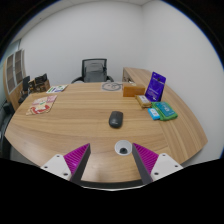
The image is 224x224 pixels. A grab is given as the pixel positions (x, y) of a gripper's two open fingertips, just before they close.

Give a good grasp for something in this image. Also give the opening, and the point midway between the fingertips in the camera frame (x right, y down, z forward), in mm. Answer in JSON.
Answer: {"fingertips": [[107, 118], [124, 121]], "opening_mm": 84, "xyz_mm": [19, 38, 414]}

